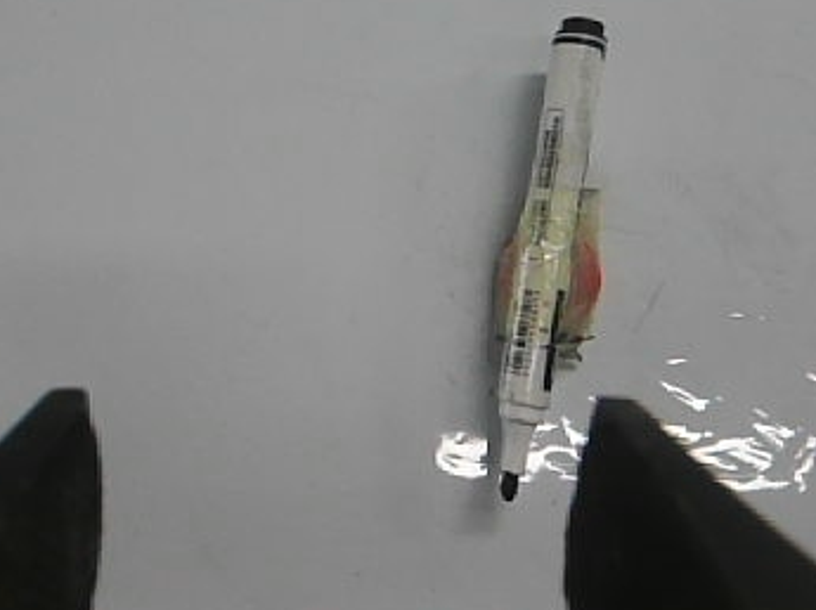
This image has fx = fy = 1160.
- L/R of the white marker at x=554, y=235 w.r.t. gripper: right
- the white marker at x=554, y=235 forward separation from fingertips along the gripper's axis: 197 mm
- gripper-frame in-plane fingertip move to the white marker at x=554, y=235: right 62 mm, down 65 mm
